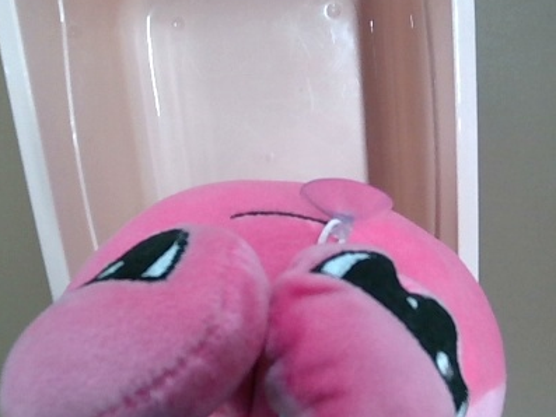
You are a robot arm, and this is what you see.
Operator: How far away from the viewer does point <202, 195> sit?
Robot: About 0.177 meters
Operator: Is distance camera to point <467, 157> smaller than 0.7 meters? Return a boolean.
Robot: True
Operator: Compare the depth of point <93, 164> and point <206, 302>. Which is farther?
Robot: Point <93, 164>
